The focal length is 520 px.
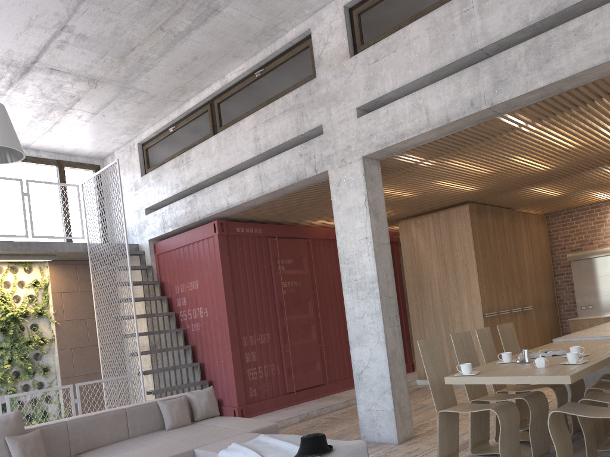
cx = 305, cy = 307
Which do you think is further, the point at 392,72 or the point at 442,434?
the point at 392,72

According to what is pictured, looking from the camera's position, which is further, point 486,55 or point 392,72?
point 392,72

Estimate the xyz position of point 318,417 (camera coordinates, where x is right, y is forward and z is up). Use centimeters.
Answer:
(21, 800, -169)

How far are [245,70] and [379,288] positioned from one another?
3707mm

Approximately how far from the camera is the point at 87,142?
30.6 feet

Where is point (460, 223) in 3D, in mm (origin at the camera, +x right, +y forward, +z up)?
(2766, 9312, 1493)

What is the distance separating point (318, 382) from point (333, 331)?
106 centimetres

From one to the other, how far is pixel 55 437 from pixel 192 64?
5059 mm

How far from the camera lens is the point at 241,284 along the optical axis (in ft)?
27.2

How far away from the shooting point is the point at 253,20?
623cm

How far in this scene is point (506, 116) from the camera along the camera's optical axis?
5.16 metres

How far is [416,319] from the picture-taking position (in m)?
10.1

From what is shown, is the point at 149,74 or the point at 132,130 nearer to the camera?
the point at 149,74

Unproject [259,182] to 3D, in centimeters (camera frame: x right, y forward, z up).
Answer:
(-62, 712, 170)

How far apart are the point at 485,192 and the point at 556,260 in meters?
4.37

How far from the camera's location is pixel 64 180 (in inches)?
381

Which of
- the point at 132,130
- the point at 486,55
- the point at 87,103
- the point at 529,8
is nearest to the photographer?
the point at 529,8

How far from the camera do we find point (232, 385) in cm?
801

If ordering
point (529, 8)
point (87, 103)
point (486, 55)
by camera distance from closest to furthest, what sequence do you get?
1. point (529, 8)
2. point (486, 55)
3. point (87, 103)

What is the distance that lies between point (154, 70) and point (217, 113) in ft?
3.47

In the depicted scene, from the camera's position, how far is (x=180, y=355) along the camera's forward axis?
8.80m

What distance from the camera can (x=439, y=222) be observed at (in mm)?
9588

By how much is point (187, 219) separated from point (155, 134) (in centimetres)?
183
